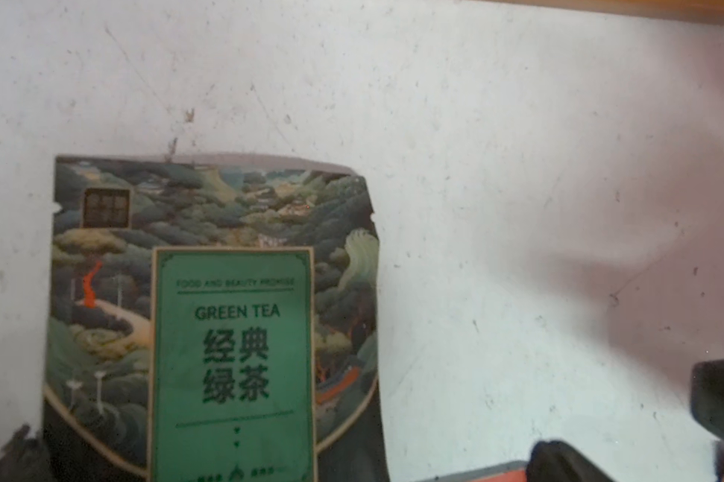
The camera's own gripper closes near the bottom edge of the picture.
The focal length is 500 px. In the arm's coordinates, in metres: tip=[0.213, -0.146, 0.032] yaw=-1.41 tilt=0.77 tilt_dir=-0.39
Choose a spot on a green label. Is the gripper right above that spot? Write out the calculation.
Green label: pixel (227, 375)
Going straight down, the gripper lands at: (254, 443)
Error right in the picture ≈ -0.007 m
Error up in the picture ≈ 0.014 m
Picture right, in the arm's axes = (cos(yaw), sin(yaw)) = (cos(-1.41), sin(-1.41)) = (0.160, -0.987)
Picture up, in the arm's axes = (-sin(yaw), cos(yaw)) = (0.987, 0.160)
Move = error right × picture right + error up × picture up = -0.007 × (0.160, -0.987) + 0.014 × (0.987, 0.160) = (0.013, 0.009) m
Goal = tip + move = (0.213, -0.146) + (0.013, 0.009) = (0.226, -0.137) m
Distance to move = √(0.013² + 0.009²) = 0.016 m
Lined up (within 0.02 m)? 0.016 < 0.02, so yes
